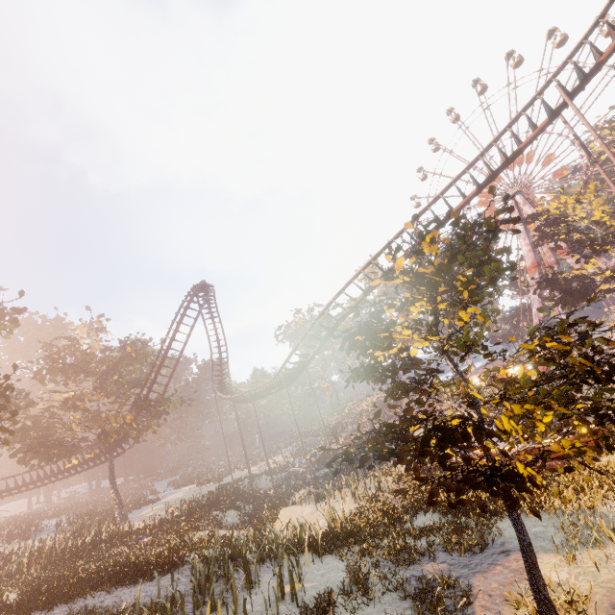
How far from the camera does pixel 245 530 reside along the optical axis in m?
20.8

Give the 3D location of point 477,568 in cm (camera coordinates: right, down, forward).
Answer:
(429, 661, 779)

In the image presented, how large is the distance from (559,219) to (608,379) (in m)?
36.2

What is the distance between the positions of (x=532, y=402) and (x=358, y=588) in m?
6.66

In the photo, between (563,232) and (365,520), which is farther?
(563,232)

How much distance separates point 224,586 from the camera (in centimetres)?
1020

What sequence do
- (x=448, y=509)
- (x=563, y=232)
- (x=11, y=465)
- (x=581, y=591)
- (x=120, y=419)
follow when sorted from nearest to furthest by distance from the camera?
(x=581, y=591) → (x=448, y=509) → (x=120, y=419) → (x=563, y=232) → (x=11, y=465)

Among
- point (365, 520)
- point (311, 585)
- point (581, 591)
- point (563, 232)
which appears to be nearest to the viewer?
point (581, 591)

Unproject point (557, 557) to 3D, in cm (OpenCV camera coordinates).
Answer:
(582, 582, 714)

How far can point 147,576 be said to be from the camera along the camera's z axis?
1267cm

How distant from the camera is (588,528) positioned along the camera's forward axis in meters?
7.93

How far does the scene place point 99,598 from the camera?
11.7 m

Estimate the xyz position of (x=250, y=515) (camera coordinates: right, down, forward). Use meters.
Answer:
(-4.59, 16.69, 24.67)

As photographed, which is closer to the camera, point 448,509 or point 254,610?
point 254,610

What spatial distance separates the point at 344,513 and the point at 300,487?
13.7m

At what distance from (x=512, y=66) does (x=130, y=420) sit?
70.5 metres

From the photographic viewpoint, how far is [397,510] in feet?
46.4

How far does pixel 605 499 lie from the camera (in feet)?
29.5

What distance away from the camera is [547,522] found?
346 inches

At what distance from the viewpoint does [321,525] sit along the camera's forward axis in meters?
16.2

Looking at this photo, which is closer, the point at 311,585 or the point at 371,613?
the point at 371,613

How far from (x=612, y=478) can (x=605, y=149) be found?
45.0ft

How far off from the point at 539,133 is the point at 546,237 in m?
23.8
